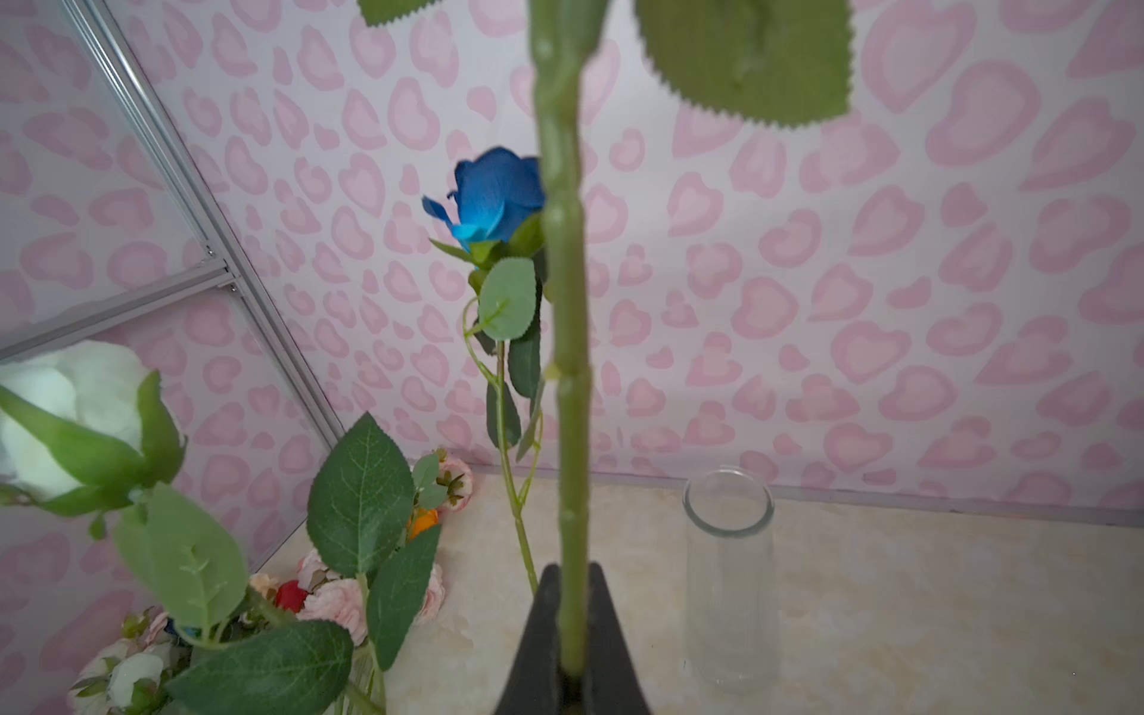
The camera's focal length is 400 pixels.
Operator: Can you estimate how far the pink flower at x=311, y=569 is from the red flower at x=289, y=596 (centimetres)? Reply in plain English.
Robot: distance from the red flower at x=289, y=596 to the pink flower at x=311, y=569 is roughly 5.4 cm
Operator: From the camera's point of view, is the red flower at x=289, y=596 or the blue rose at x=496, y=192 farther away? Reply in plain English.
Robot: Given the blue rose at x=496, y=192 and the red flower at x=289, y=596, the farther one from the lens is the red flower.
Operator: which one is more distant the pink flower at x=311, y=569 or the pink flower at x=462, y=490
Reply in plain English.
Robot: From the camera's viewpoint, the farther of the pink flower at x=311, y=569 and the pink flower at x=462, y=490 is the pink flower at x=462, y=490.
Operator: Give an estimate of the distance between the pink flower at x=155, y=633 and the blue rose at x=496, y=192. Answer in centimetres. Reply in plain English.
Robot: Measured point to point, the pink flower at x=155, y=633 and the blue rose at x=496, y=192 are 67.3 cm apart.
